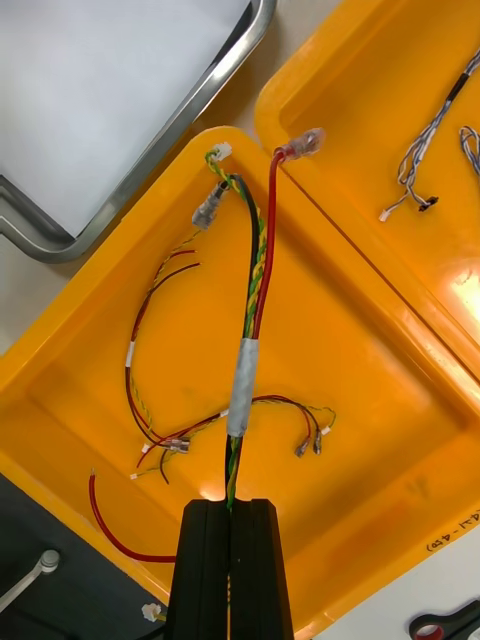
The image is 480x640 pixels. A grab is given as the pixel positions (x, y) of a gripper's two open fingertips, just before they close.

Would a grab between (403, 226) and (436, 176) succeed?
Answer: Yes

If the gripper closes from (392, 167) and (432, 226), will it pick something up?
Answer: No

